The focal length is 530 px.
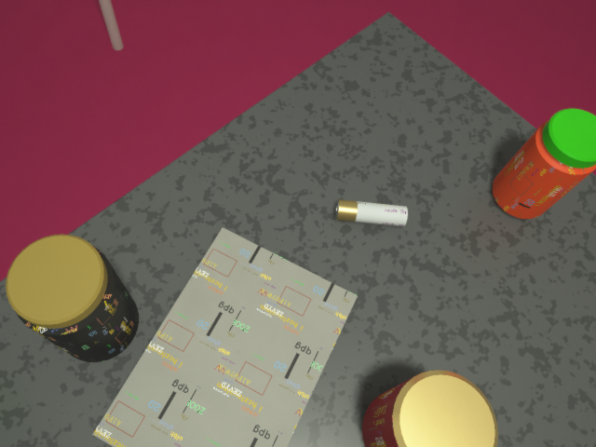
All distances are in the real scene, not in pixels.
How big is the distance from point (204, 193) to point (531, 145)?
31.9 cm

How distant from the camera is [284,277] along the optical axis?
502 millimetres

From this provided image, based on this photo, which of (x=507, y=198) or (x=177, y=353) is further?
(x=507, y=198)

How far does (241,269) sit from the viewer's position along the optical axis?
0.501m

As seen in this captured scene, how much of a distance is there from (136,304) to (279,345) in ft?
0.462

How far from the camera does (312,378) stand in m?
0.465

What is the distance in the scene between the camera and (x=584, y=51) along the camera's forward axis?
1.576 metres

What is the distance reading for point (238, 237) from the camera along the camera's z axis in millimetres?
514

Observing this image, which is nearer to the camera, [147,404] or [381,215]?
[147,404]

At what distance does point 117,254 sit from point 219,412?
18.1 cm

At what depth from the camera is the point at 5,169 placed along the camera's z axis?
1.240 meters

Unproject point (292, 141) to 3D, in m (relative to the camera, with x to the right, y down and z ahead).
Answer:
(-0.006, -0.091, 0.585)

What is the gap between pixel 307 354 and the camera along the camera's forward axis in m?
0.474

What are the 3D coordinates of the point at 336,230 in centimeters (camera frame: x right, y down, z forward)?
(3.9, 0.7, 54.4)

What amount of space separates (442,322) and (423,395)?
0.150 meters

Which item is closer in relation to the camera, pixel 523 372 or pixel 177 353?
pixel 177 353

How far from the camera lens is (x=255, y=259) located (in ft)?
1.662
